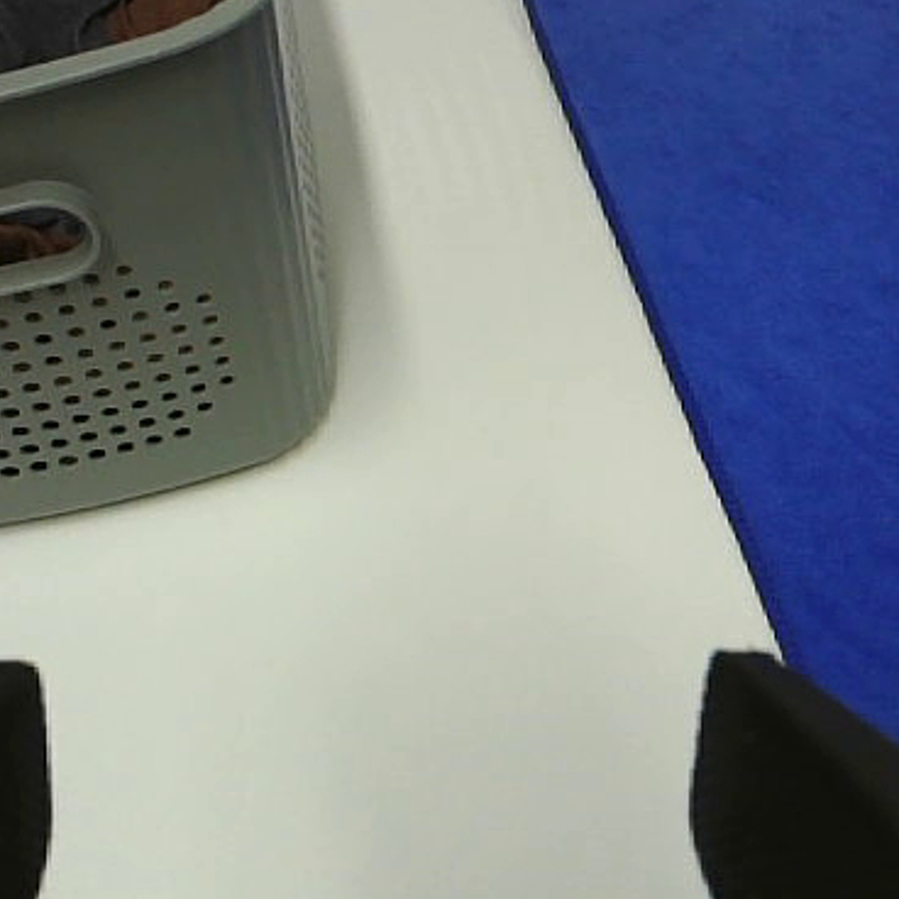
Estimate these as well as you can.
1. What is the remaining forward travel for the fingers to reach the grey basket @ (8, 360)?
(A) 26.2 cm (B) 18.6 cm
(A) 26.2 cm
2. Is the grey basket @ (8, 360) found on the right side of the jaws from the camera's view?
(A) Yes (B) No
(B) No
